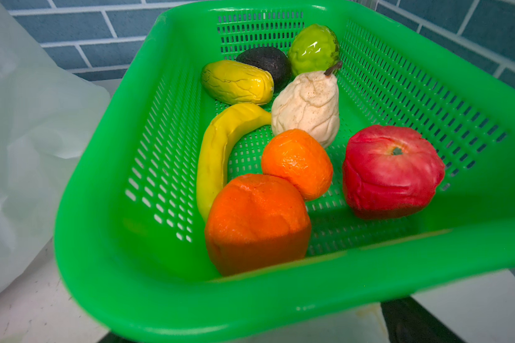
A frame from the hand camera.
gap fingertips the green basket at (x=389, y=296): 4.8 centimetres.
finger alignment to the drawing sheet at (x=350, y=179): Drawing sheet not found.
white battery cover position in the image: Can't see any white battery cover.
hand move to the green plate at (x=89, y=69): Not in the image.
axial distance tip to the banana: 12.7 centimetres.
